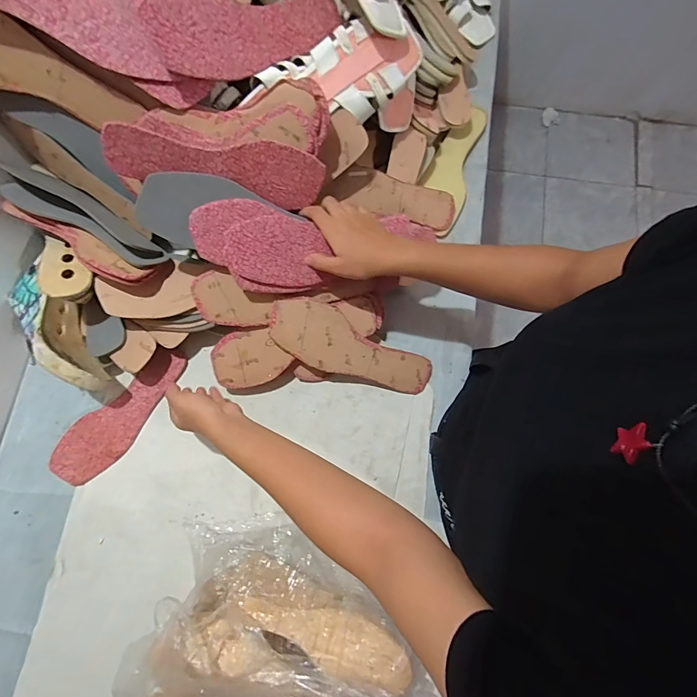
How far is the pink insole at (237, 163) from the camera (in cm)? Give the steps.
Endpoints: (101, 139), (324, 183)
Real size ≈ 26.5 cm
Size in pixels = √((324 − 101)² + (183 − 139)²) = 227 px
Focal length ≈ 390 px
Distance from the camera = focal length × real size ÷ size in pixels = 390 × 26.5 ÷ 227 = 45.5 cm
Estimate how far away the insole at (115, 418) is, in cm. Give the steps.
Endpoints: (58, 477), (181, 356)
Real size ≈ 25.7 cm
Size in pixels = √((181 − 58)² + (477 − 356)²) = 173 px
Distance from the camera = focal length × real size ÷ size in pixels = 390 × 25.7 ÷ 173 = 57.9 cm
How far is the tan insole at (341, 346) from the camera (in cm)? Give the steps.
Endpoints: (272, 308), (421, 391)
Real size ≈ 24.2 cm
Size in pixels = √((421 − 272)² + (391 − 308)²) = 171 px
Distance from the camera = focal length × real size ÷ size in pixels = 390 × 24.2 ÷ 171 = 55.2 cm
